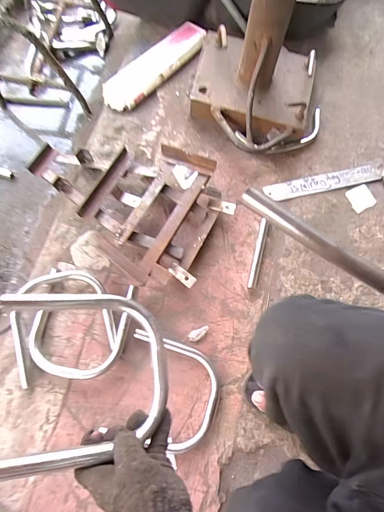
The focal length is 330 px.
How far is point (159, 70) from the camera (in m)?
0.895
